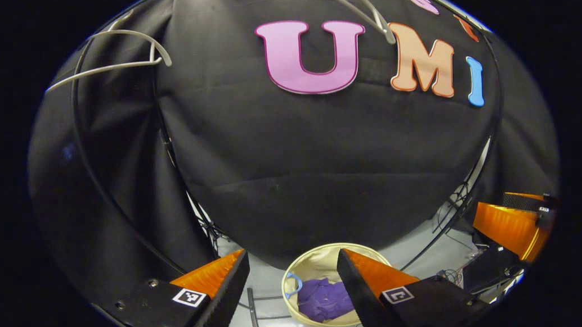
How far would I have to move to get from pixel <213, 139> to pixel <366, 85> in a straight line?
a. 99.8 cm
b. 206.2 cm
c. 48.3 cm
c
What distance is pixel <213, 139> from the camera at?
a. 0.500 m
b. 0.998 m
a
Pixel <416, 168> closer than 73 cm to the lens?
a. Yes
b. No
a
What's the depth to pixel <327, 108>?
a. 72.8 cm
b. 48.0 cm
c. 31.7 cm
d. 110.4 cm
b
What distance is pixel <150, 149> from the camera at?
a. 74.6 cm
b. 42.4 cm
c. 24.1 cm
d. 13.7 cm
b
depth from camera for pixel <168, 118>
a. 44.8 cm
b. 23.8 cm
a
